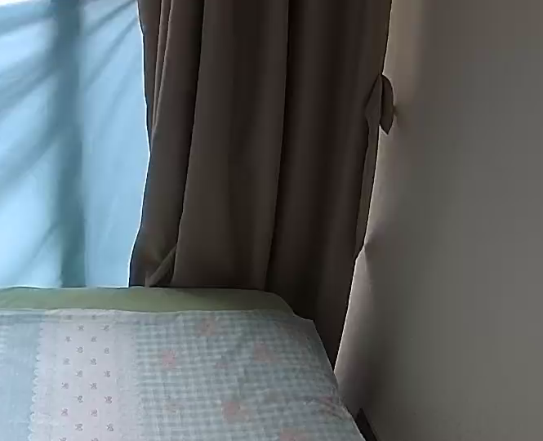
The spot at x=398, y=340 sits 93.6 centimetres from the camera.
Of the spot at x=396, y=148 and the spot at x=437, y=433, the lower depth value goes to the spot at x=437, y=433.
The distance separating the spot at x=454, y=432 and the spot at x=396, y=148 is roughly 53.2 centimetres.
